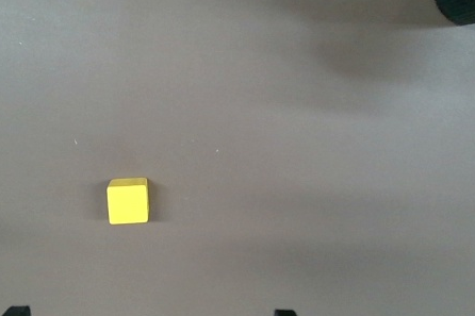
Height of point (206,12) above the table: 0.0 cm
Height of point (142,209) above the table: 5.0 cm
